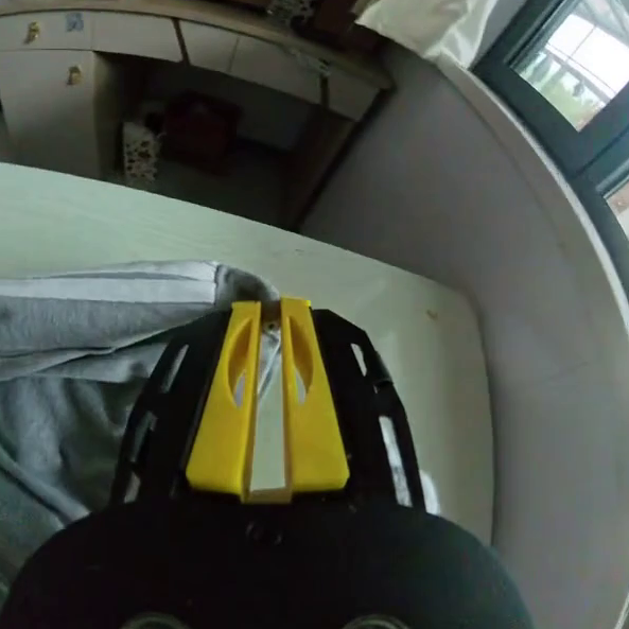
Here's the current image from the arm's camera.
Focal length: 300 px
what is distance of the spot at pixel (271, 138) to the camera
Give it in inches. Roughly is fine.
55 in.
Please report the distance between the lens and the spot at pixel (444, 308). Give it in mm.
370 mm.
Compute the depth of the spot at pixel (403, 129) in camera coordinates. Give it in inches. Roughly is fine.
27 in.
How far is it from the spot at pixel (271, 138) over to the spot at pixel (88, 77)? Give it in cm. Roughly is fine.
98 cm.
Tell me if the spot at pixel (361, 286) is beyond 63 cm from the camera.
No.
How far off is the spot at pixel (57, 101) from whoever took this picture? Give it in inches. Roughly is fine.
23 in.
